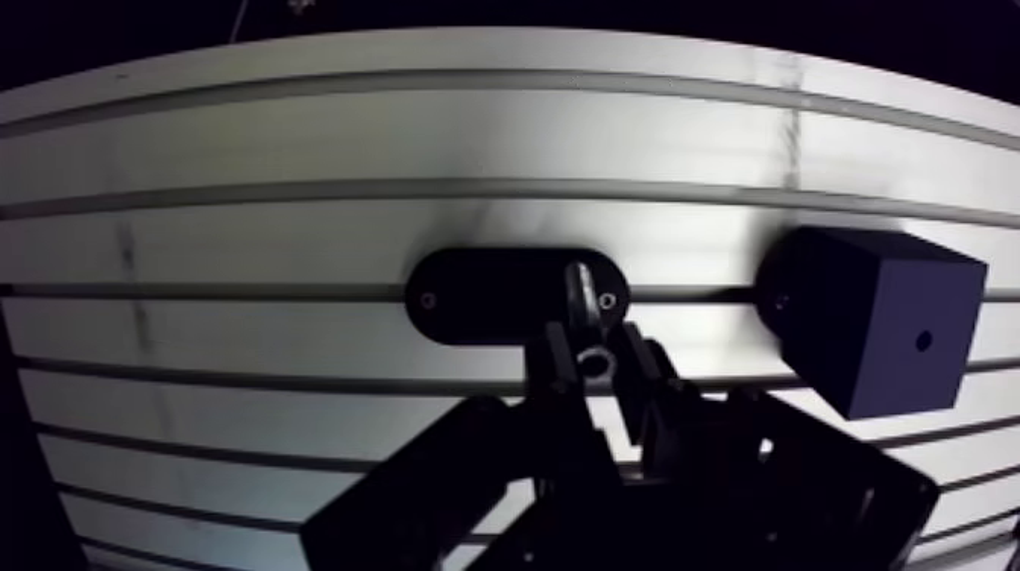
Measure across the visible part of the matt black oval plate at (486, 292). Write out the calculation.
Actual span ≈ 10.4 cm
Edge pixels: (404, 296), (629, 296)
Span in the image = 629 - 404 = 225 px
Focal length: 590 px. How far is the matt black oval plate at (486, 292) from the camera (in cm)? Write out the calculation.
Depth = focal length · actual span / span in the image = 590 · 10.4 / 225 = 27.3 cm
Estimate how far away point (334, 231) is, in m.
0.27
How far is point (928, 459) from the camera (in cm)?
30.7
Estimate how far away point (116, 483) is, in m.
0.32
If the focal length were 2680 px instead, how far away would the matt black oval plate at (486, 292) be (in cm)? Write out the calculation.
Depth = focal length · actual span / span in the image = 2680 · 10.4 / 225 = 123.9 cm
